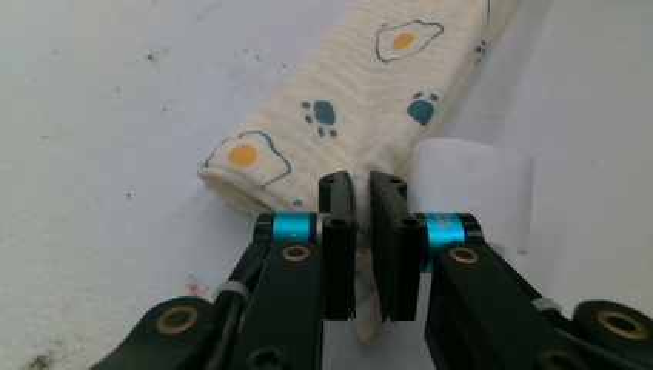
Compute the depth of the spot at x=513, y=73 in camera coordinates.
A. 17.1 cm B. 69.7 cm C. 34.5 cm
A
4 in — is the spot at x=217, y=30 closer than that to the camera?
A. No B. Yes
A
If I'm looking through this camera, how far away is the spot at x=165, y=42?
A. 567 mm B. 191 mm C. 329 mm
B
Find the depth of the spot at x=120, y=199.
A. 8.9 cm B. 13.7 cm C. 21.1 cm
B
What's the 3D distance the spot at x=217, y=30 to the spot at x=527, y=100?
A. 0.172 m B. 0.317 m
A
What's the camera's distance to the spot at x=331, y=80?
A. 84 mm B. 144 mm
B
